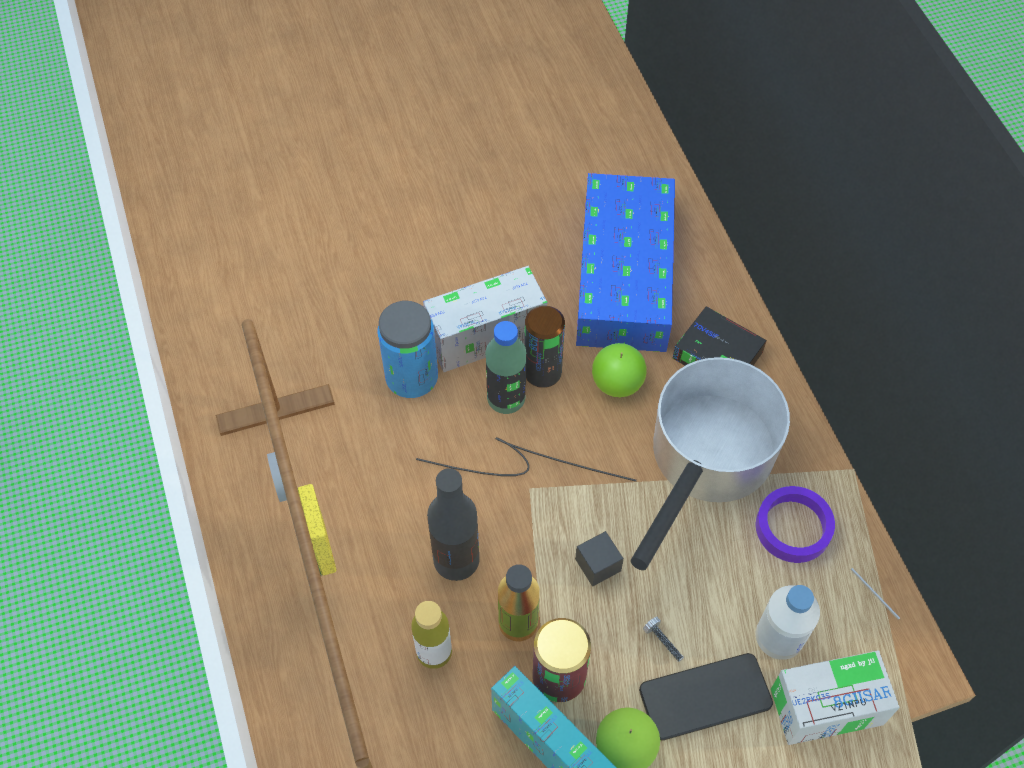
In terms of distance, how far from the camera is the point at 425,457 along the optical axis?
5.639 ft

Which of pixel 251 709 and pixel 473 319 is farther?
pixel 473 319

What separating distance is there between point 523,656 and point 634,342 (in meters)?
0.477

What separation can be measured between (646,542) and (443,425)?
0.363 metres

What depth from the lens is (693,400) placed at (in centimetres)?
175.7

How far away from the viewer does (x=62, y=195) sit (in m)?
3.129

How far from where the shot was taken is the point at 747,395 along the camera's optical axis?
1732 mm

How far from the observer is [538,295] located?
1746 mm

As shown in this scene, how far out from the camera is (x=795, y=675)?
58.54 inches

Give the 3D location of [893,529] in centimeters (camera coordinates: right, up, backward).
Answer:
(65.4, -25.0, -217.5)

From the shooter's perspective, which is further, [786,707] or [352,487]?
[352,487]

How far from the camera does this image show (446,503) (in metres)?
1.464

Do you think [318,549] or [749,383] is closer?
[318,549]

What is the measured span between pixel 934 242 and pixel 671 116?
38.45 inches

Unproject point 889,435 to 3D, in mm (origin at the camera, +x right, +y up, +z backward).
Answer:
(621, -85, -2087)

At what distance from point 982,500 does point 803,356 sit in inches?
21.78

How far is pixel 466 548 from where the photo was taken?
61.02 inches
